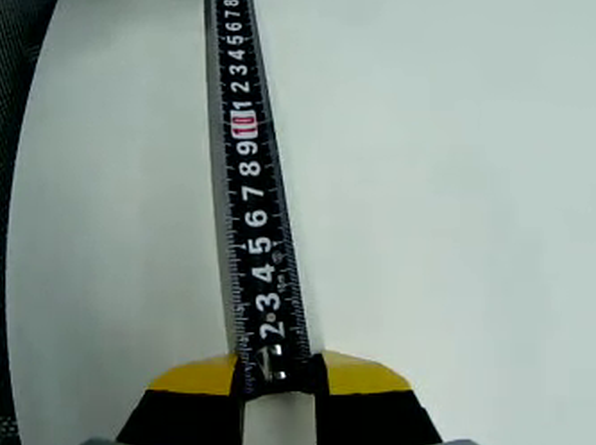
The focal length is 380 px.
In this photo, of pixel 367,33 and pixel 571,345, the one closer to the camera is pixel 571,345.
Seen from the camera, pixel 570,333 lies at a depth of 13.6 cm.
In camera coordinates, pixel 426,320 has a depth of 13.8 cm.
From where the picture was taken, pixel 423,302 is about 14.0 cm away.
